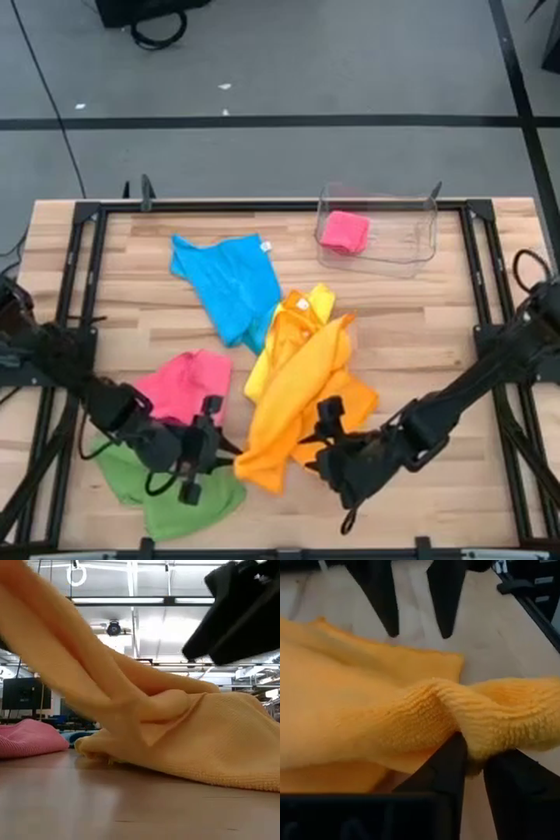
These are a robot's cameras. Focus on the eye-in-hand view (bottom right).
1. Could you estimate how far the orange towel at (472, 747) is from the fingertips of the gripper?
From the fingertips, the distance to the orange towel at (472, 747) comes to 2.1 cm.
